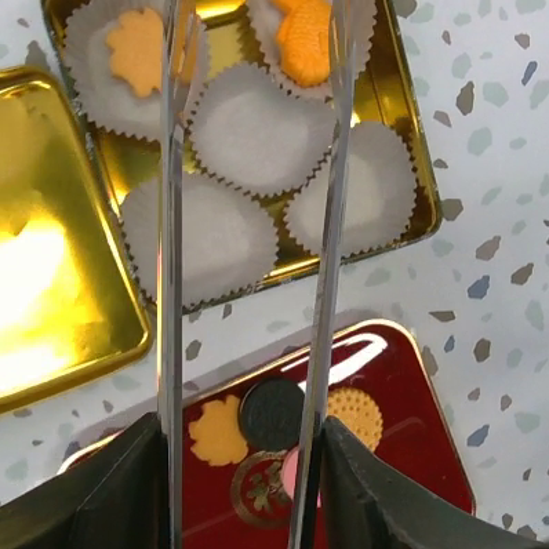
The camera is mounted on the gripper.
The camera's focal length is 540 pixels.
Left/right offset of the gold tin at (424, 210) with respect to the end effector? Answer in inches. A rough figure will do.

right by 4 inches

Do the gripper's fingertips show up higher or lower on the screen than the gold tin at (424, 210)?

lower

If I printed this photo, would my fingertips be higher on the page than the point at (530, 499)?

yes

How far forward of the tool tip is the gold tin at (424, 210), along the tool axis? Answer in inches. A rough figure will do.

approximately 7 inches

